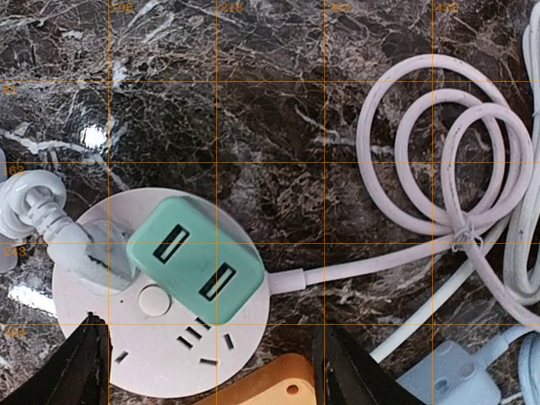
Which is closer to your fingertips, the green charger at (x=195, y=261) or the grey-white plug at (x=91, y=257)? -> The green charger.
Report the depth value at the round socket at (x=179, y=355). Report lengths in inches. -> About 5.5 in.
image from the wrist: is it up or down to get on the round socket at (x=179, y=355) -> Down.
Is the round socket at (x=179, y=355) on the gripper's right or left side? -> Left.
